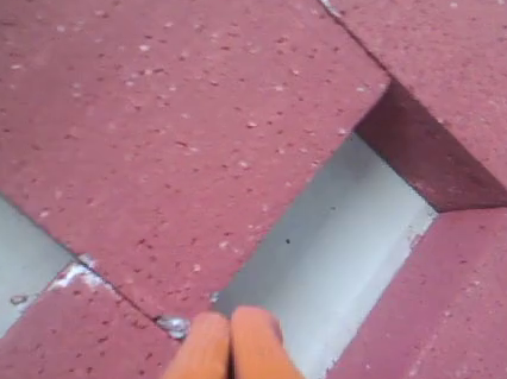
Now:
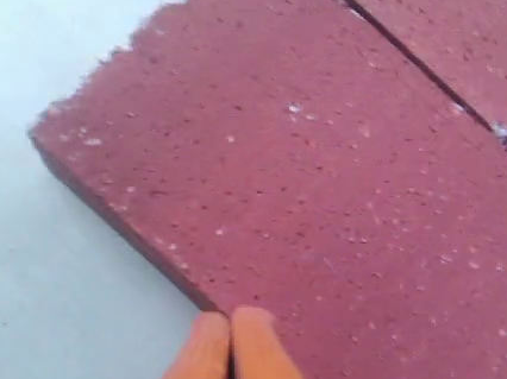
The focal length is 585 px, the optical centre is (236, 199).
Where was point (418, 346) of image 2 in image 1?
[210, 201]
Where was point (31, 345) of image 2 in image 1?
out of view
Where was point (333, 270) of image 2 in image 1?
[119, 122]
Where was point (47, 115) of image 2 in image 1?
out of view
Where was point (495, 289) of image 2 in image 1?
[295, 145]
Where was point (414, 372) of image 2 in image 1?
[205, 227]
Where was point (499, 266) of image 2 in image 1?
[300, 122]
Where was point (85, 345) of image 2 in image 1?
out of view
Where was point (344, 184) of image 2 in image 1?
[134, 29]
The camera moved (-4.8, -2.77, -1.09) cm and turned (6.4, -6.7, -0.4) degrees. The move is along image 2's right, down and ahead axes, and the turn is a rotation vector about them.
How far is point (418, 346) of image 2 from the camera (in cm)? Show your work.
Match in image 1: (210, 201)
Lens distortion: small
Without the rotation = (210, 201) rotated by (-6.4, 6.7, 0.4) degrees = (278, 267)
Disparity in x = 278 - 418 = -140 px
Pixels from centre = 278 - 236 = 42 px
Depth = (focal length · move right - pixels from centre · move ahead) / disparity = (585 · (-4.8) - 42 · (-1.09)) / (-140) = (-2808 - (-45.78)) / (-140) = -2762.22 / (-140) = 19.7 cm
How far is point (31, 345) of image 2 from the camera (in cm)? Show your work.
Match in image 1: out of view, so can't triangulate
Depth ≈ 22.1 cm
